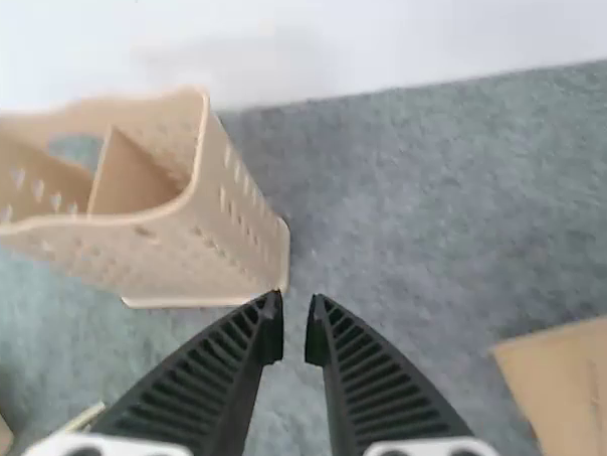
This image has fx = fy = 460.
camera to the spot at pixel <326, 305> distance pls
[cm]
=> About 12.4cm.
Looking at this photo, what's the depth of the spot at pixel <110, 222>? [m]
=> Looks like 0.220m.
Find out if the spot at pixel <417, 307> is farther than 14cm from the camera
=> Yep.
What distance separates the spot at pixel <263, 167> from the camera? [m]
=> 0.405m or so.
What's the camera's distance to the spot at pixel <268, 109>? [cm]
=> The camera is 43.0cm from the spot at pixel <268, 109>.
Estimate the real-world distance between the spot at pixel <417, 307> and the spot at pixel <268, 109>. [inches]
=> roughly 9.0in
